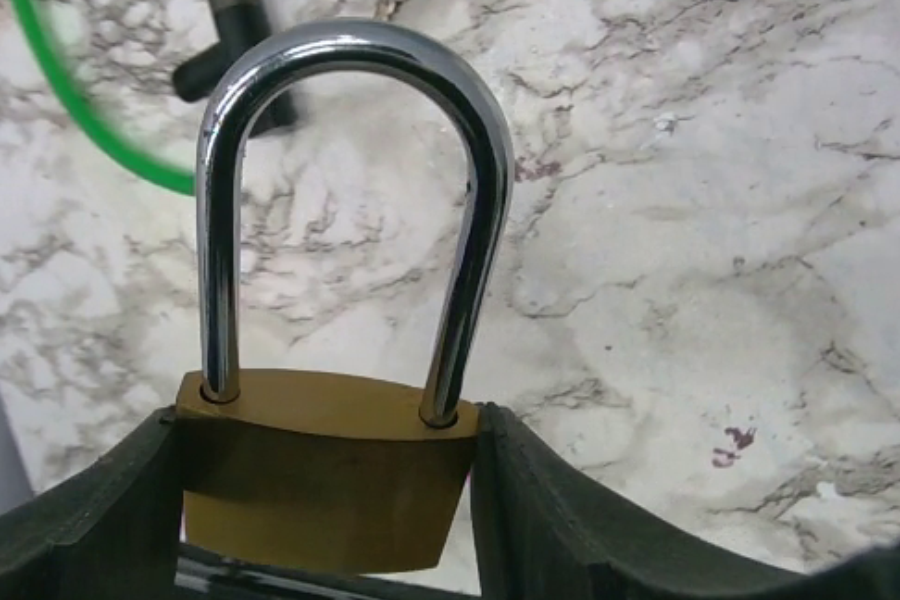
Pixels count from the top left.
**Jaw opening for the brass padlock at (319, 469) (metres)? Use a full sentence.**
The width across the brass padlock at (319, 469) works out to 0.047 metres.

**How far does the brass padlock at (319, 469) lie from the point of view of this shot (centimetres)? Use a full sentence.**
Looking through the camera, the brass padlock at (319, 469) is about 13.5 centimetres away.

